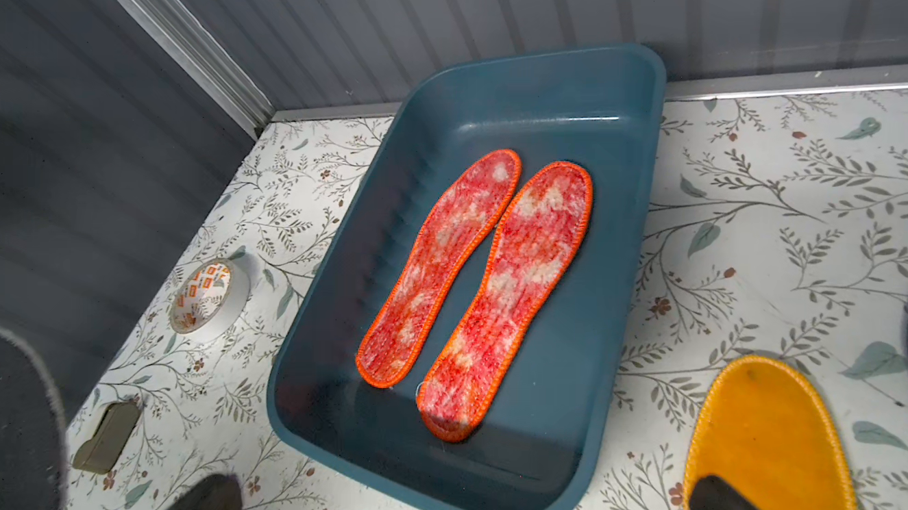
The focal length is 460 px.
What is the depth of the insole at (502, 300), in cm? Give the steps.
Actual span ≈ 23.9 cm
Opposite edges: (430, 429), (577, 166)
Span in pixels = √((577 − 430)² + (429 − 166)²) = 301 px
Distance from the camera = focal length × actual span ÷ span in pixels = 460 × 23.9 ÷ 301 = 36.5 cm
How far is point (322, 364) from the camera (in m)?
0.381
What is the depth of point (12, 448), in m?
0.198
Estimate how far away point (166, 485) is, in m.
0.428
